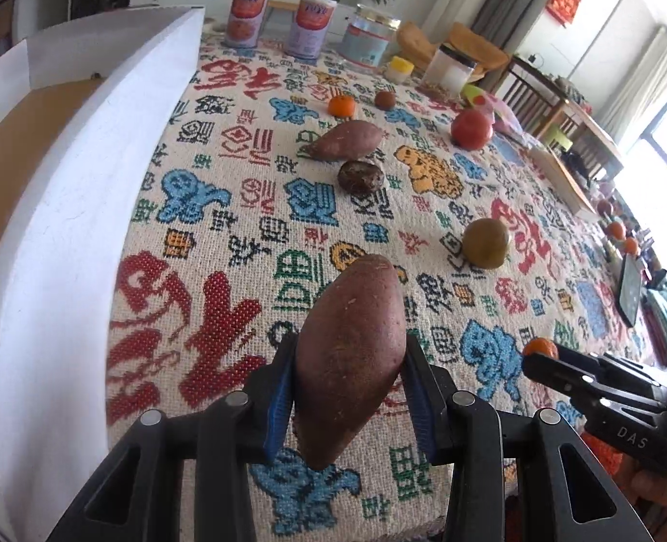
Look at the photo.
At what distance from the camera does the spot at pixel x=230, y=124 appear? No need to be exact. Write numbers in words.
Two hundred sixty-seven millimetres
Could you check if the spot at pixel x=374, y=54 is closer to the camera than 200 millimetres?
No
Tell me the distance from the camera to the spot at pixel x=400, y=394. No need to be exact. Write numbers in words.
One hundred seventy-seven millimetres
